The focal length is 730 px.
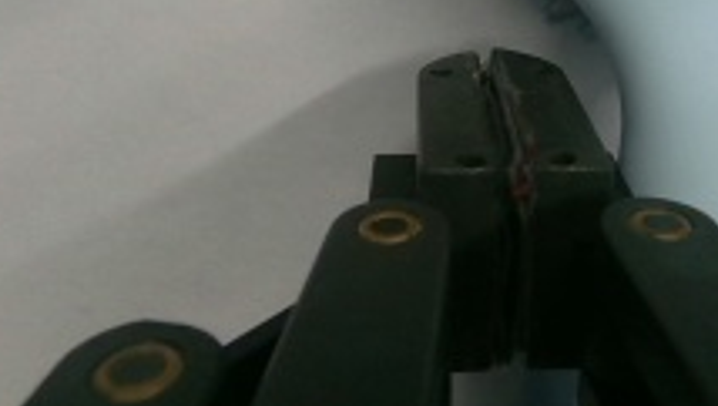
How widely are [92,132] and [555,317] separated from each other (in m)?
0.069

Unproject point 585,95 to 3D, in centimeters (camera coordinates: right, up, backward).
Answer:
(3.3, 1.6, -10.2)

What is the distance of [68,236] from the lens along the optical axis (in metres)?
0.108

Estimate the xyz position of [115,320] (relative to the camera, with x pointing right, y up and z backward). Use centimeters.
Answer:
(-3.4, -1.6, -10.8)

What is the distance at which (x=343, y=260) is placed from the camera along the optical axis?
2.65 inches

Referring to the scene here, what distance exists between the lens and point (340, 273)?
0.066 metres

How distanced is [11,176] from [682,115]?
0.090 metres

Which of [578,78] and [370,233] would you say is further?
[578,78]

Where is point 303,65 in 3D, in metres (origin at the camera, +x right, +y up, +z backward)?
(-0.008, 0.020, -0.108)

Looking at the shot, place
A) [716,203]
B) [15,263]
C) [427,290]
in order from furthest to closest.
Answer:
[15,263], [716,203], [427,290]

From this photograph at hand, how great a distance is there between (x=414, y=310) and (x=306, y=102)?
2.15 inches

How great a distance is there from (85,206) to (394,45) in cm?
5.0

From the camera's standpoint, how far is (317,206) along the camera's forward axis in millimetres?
108

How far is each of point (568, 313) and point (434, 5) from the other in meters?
0.053

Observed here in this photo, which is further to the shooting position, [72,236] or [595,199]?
[72,236]

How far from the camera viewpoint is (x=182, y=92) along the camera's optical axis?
0.108m

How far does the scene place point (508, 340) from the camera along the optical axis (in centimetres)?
8.3

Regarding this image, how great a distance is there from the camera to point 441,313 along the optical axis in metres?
0.061

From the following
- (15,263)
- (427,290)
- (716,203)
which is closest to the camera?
(427,290)

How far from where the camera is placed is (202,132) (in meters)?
0.108

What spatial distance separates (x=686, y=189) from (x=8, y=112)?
3.62 inches

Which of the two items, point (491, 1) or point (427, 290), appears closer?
point (427, 290)

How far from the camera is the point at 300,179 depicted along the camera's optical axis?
0.355 feet
